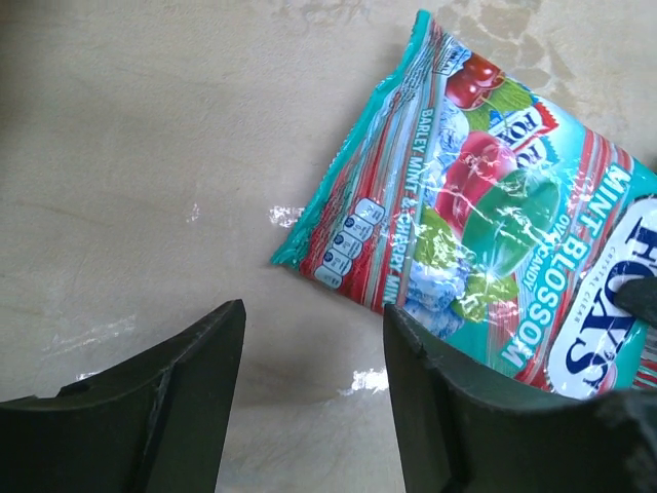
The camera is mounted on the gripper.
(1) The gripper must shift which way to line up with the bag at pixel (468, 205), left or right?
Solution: From what I can see, right.
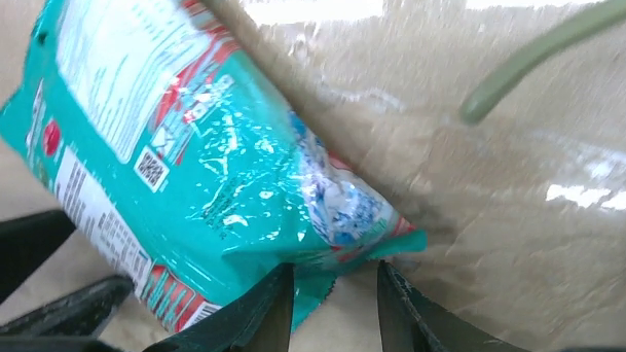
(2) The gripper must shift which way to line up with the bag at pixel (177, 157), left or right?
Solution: From what I can see, left.
